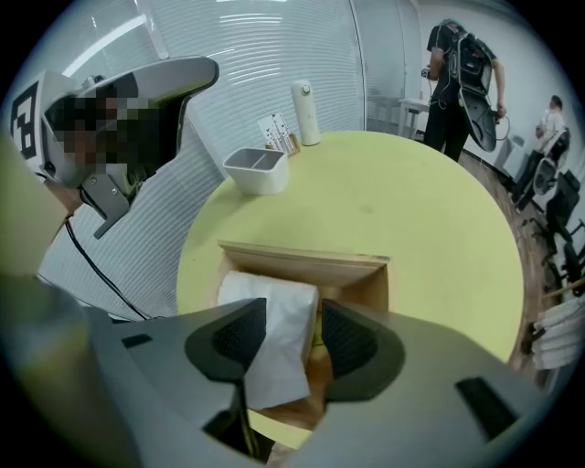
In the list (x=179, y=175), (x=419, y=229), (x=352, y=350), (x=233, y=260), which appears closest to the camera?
(x=352, y=350)

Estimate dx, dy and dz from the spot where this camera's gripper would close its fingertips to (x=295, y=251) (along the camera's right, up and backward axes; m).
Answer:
(0.008, 0.038, 0.010)

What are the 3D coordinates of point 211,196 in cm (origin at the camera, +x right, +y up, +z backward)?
(-23.9, 9.8, -35.2)

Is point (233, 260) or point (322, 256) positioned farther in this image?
point (233, 260)

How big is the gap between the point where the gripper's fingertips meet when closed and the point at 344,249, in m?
0.107

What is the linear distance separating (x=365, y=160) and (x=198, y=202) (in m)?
0.618

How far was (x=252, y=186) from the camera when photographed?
11.07 inches

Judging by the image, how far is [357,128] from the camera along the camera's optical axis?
84.5 centimetres

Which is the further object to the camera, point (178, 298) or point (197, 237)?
point (197, 237)

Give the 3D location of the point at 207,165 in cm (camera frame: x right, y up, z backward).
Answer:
(-34.2, 25.4, -45.0)

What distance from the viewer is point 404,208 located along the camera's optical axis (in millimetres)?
192

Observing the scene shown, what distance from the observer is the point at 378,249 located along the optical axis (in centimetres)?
16.6

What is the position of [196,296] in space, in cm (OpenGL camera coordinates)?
(-15.7, -10.4, -17.7)

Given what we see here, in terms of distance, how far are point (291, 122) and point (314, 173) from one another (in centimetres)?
46.4

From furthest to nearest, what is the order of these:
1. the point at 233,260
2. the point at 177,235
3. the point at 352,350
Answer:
1. the point at 177,235
2. the point at 233,260
3. the point at 352,350

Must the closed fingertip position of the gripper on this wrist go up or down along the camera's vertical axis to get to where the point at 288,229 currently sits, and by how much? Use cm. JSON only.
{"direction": "up", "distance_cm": 5.5}

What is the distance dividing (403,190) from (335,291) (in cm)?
22.9

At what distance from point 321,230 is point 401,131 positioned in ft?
5.892

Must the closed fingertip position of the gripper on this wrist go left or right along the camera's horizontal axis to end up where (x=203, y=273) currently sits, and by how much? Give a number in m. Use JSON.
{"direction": "left", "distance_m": 0.148}

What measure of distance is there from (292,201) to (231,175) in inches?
5.77

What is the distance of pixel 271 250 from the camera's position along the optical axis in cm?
10.2

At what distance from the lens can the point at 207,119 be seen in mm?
352

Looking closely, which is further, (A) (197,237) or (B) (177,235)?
(B) (177,235)

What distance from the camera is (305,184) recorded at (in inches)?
11.19

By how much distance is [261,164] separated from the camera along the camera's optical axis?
0.284 metres

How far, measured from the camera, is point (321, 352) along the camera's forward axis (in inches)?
4.27

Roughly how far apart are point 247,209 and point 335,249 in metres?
0.196
